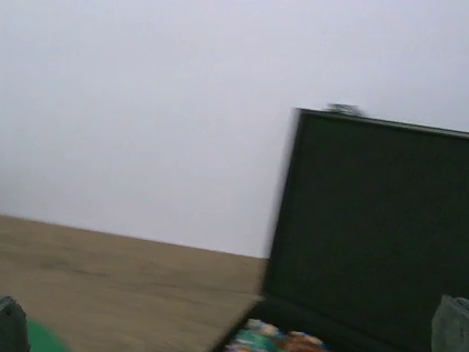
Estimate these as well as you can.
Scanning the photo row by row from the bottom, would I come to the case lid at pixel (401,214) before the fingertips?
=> Nope.
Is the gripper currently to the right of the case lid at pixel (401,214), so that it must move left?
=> Nope.
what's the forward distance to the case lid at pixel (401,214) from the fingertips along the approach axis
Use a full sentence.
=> The case lid at pixel (401,214) lies ahead of the gripper tips, along the gripper axis, by 0.265 metres.
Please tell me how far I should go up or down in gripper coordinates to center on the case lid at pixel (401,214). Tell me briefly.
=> You'd move 0.132 metres down.
